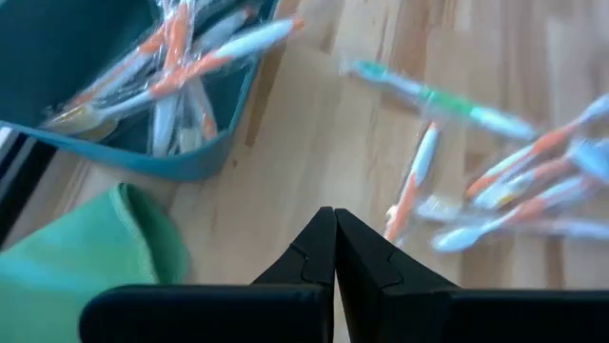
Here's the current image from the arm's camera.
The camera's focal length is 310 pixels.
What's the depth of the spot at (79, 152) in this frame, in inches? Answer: ~8.7 in
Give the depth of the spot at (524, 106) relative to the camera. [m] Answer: ~0.297 m
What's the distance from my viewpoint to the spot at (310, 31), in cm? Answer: ~29.4 cm
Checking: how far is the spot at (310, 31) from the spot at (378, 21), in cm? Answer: ~7.3 cm
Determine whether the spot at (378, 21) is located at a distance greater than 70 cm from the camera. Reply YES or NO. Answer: NO
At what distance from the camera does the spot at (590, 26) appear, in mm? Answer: ~346 mm
